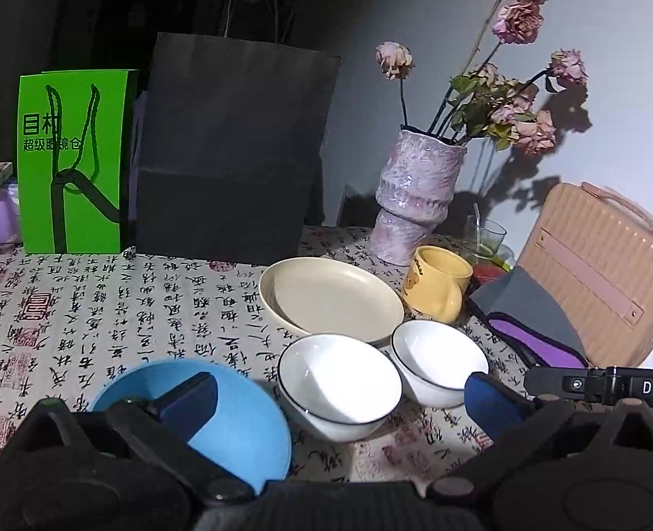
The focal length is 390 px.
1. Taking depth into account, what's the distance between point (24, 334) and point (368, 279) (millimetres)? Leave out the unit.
506
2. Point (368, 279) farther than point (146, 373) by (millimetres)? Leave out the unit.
320
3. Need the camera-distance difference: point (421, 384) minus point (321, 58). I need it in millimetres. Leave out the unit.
-110
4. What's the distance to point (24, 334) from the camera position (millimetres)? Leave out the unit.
360
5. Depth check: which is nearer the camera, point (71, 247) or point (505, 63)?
point (71, 247)
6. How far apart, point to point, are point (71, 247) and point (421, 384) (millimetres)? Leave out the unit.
552
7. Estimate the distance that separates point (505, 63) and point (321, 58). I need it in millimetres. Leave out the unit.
711
